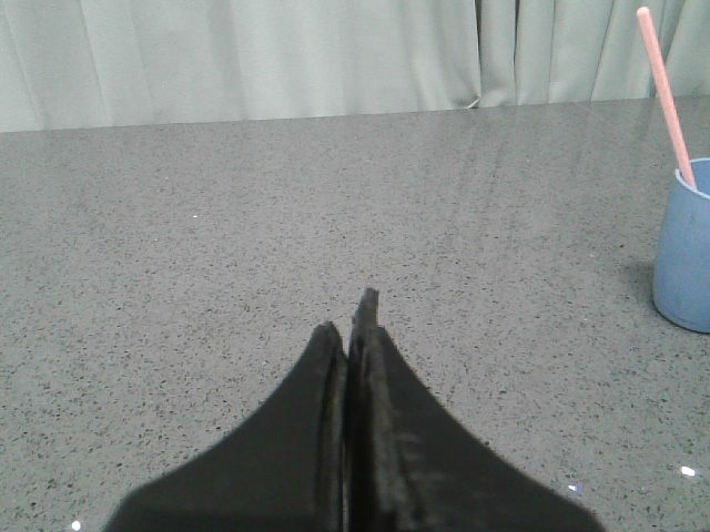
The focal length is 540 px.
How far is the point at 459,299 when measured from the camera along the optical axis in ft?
1.379

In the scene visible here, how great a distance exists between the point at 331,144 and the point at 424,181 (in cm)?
15.3

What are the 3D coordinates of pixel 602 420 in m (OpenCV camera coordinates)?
(0.145, 0.105, 0.322)

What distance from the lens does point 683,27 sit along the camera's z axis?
2.621 ft

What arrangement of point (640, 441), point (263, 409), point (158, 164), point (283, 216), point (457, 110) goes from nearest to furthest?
1. point (263, 409)
2. point (640, 441)
3. point (283, 216)
4. point (158, 164)
5. point (457, 110)

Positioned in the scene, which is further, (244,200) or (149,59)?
(149,59)

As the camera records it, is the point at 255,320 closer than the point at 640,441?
No

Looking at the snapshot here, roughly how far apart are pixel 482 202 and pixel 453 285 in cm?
15.4

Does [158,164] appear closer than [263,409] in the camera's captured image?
No

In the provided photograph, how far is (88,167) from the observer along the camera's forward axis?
63.7 centimetres

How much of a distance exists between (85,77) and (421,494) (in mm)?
786

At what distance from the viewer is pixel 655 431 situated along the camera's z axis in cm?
31.5

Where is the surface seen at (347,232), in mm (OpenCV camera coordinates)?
(-8, -9, 510)

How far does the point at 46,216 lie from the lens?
54.0 centimetres

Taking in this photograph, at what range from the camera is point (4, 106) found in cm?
72.6

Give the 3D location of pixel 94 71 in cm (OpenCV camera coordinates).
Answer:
(-34.0, -22.1, 71.4)

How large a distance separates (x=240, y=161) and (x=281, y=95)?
16.4 cm

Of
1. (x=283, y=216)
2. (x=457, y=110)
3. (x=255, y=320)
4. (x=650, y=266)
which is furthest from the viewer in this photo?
(x=457, y=110)

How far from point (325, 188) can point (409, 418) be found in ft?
1.689

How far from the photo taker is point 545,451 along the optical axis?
12.00 inches

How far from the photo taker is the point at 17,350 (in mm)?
377

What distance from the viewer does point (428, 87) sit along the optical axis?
794 millimetres

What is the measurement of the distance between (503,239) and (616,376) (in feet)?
0.563
